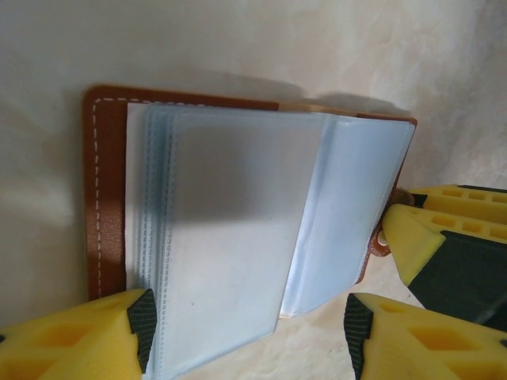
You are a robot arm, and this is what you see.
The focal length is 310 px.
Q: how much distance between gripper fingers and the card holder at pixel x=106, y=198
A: The card holder at pixel x=106, y=198 sits 5cm from the gripper's fingertips.
